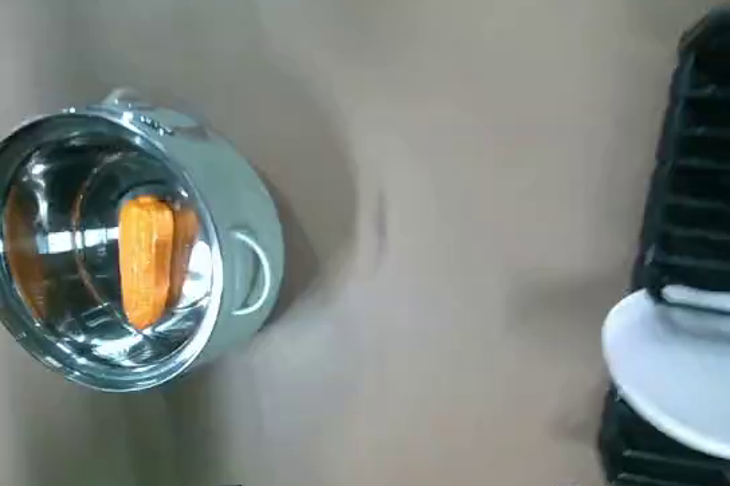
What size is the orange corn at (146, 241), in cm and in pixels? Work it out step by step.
True span ~ 12.7 cm
Edge pixels: (146, 196), (146, 326)
Span in the image = 326 - 196 = 130 px
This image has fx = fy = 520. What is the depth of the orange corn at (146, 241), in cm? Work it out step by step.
Distance from the camera = focal length * true span / span in the image = 520 * 12.7 / 130 = 50.8 cm
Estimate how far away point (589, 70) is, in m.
0.466
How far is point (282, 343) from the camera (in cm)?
58.1
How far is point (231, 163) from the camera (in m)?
0.482
